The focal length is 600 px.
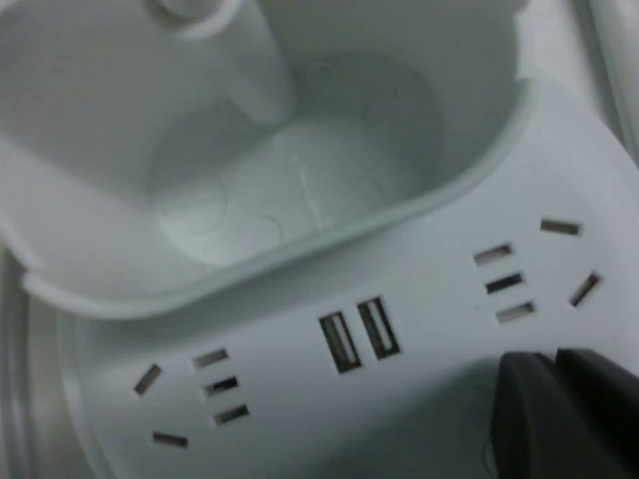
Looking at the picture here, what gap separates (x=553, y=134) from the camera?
12.0 centimetres

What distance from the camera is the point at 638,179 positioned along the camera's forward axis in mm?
121

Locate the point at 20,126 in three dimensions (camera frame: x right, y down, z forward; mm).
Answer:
(-39, -15, 80)

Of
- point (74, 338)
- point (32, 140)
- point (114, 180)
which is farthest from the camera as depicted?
point (74, 338)

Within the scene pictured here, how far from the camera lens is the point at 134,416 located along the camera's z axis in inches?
5.01

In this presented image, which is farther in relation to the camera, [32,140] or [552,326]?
[552,326]

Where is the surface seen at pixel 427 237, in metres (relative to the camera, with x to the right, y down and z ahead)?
(0.022, 0.000, 0.121)

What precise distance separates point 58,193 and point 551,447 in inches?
3.21

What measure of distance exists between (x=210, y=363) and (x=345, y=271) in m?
0.034

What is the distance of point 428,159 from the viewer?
0.391 feet

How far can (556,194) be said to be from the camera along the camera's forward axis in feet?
0.394

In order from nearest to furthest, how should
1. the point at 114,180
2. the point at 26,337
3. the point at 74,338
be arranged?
1. the point at 114,180
2. the point at 74,338
3. the point at 26,337

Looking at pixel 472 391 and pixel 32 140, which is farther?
pixel 472 391

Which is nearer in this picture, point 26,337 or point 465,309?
point 465,309

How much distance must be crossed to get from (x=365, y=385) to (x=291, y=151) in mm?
51

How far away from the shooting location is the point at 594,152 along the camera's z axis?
120mm

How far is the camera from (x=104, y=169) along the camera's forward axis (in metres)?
0.104

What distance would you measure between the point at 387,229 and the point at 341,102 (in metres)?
0.028

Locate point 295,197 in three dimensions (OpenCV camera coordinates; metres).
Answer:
(-0.005, -0.009, 0.125)

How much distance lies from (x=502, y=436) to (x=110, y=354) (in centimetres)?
8.0

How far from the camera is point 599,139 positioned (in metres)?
0.121

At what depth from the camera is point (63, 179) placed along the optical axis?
9.1cm
